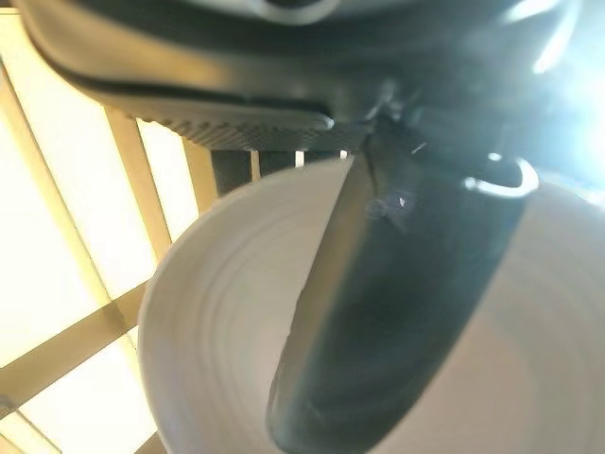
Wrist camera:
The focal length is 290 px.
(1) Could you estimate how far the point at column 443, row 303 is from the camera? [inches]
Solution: about 2.6 inches
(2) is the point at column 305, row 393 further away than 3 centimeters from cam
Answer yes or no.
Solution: yes
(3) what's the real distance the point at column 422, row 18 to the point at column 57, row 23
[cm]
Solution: about 4.7 centimeters
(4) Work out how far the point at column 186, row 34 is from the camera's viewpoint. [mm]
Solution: about 38 millimeters
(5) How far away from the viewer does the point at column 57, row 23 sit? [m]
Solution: about 0.036 meters
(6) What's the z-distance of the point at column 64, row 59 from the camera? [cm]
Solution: about 4.2 centimeters
